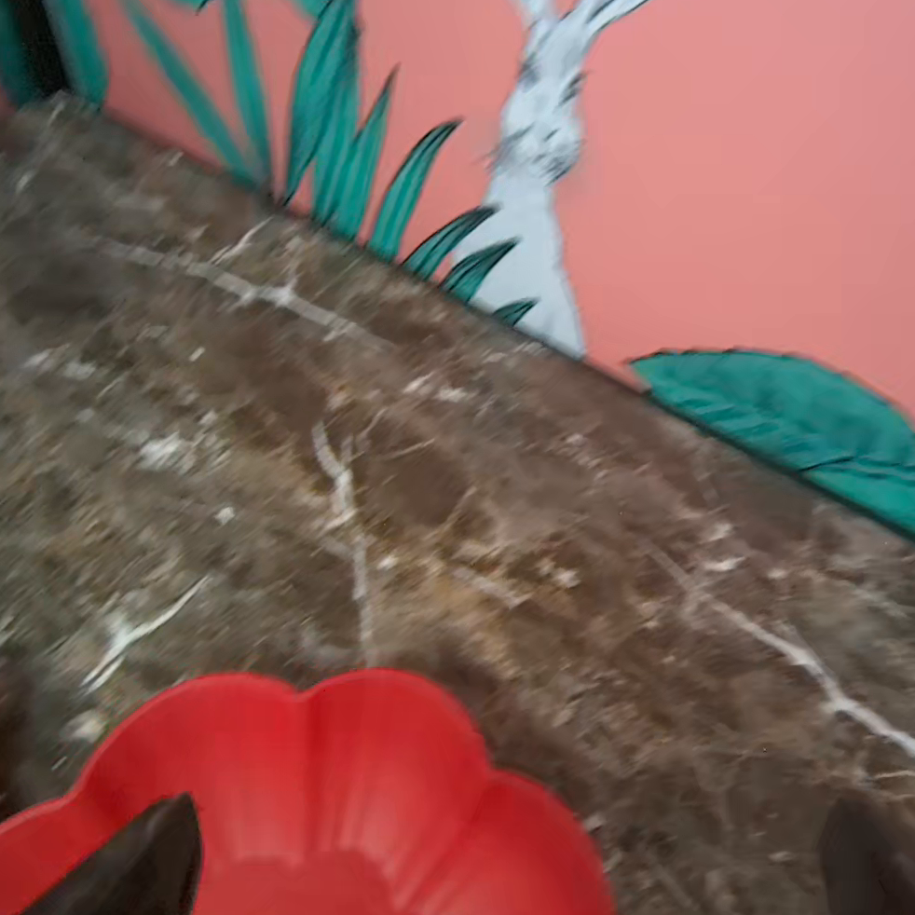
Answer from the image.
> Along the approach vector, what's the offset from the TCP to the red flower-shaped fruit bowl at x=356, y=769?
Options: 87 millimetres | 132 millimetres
132 millimetres
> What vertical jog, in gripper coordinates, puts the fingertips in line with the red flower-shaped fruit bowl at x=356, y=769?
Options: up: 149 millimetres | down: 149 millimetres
down: 149 millimetres
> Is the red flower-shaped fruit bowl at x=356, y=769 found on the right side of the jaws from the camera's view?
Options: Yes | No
No
